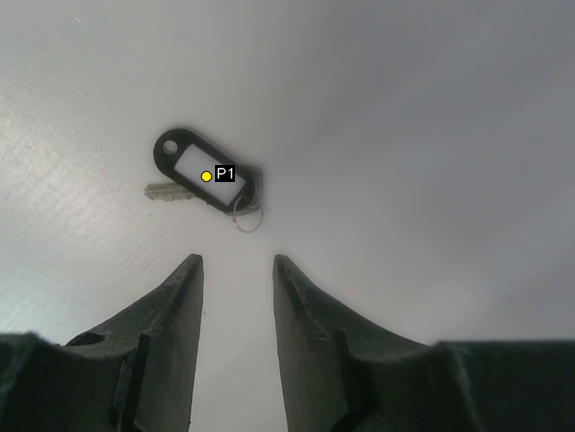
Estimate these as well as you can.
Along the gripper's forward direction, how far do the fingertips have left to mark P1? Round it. That'd be 4 cm.
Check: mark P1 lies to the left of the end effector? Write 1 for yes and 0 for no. 1
